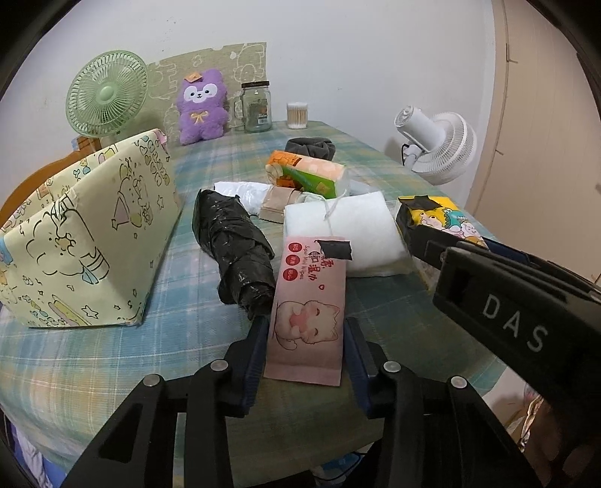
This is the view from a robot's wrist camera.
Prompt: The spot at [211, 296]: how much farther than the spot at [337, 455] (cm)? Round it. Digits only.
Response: 7

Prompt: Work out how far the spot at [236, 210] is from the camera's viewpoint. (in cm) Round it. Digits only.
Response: 14

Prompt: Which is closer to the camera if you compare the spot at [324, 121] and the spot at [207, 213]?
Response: spot at [207, 213]

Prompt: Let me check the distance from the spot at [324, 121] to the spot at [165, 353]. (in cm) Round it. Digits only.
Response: 76

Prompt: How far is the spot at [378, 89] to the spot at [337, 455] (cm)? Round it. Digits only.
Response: 89

